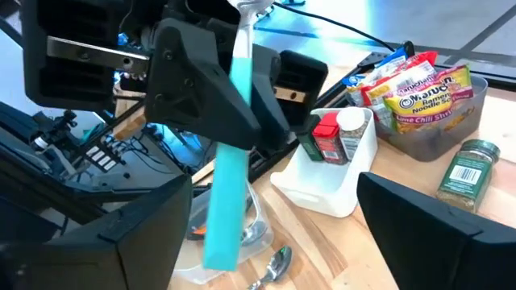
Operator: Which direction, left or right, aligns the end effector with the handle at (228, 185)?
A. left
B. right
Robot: A.
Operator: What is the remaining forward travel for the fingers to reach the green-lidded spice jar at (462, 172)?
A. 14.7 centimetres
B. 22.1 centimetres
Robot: B.
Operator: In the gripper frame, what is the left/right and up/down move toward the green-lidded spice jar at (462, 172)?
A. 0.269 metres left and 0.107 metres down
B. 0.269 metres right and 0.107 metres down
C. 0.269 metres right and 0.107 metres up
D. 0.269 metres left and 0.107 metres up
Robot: B.
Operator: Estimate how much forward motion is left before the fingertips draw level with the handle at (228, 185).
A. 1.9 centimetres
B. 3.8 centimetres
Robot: A.
